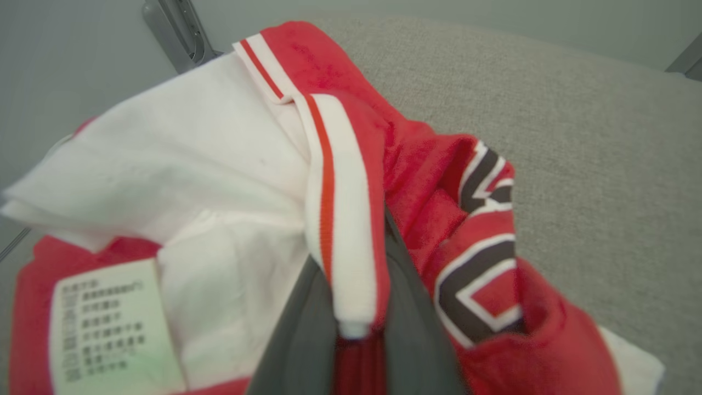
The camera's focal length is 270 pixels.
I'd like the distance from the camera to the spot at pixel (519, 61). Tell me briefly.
Somewhere near 17.3 centimeters.
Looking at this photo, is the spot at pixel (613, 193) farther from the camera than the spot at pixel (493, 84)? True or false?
False.
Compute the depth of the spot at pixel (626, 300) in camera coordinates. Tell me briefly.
Its depth is about 9.0 centimeters.
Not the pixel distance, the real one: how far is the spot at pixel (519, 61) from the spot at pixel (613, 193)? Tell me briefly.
About 10.5 centimeters, straight-line.
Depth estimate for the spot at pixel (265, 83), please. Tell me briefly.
I'd estimate 13.1 centimeters.
